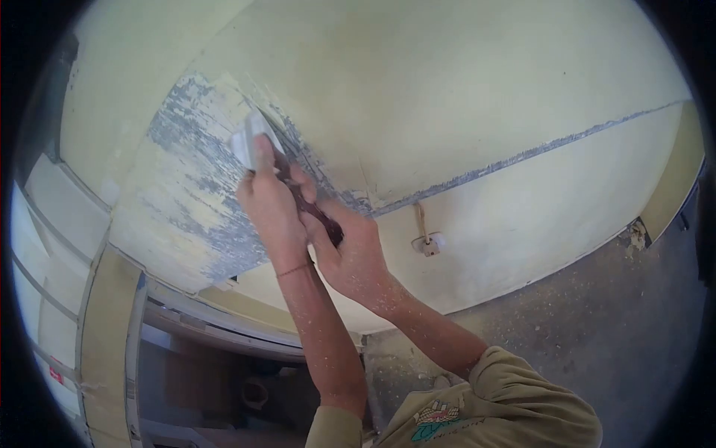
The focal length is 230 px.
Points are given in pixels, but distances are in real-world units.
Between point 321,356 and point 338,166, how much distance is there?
236mm

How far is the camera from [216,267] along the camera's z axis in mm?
459

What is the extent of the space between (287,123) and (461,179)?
0.247m

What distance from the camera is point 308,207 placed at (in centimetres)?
23.9

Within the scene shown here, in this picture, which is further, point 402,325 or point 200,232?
point 200,232

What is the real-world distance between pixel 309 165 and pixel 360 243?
12.2 centimetres

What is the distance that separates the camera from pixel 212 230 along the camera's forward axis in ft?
1.146

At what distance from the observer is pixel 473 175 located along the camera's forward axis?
0.306 metres

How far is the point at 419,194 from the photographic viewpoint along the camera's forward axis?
33.2 cm

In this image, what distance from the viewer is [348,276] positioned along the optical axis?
0.222 meters

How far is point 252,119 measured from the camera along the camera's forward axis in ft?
0.677

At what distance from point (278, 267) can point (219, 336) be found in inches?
36.64

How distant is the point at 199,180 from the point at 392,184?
275mm

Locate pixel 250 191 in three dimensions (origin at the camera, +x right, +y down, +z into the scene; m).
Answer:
(-0.110, -0.035, 0.203)

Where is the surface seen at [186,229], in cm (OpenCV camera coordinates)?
(-33.5, 0.3, 33.7)

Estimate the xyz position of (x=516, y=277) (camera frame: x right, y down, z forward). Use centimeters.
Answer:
(82.5, 26.7, 102.1)

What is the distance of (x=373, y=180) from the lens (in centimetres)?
30.3

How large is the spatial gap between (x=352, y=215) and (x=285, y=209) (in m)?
0.066

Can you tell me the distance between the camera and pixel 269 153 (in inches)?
8.28
